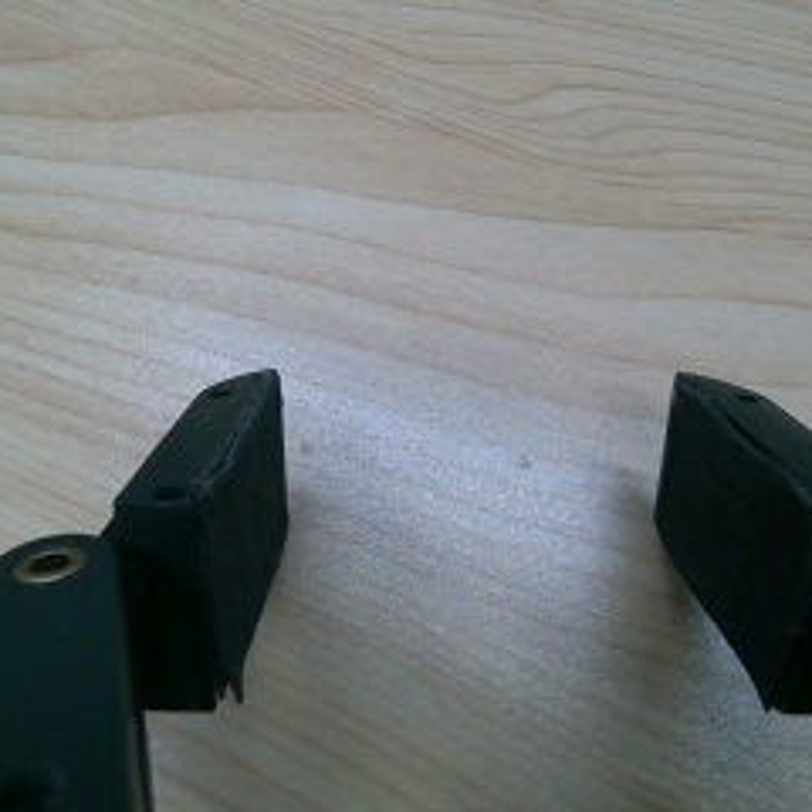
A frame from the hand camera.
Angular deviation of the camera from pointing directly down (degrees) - 30 deg
